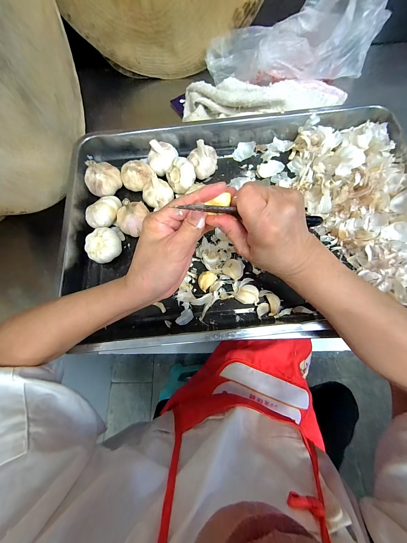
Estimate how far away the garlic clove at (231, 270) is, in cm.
33.8
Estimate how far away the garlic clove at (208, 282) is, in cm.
33.6
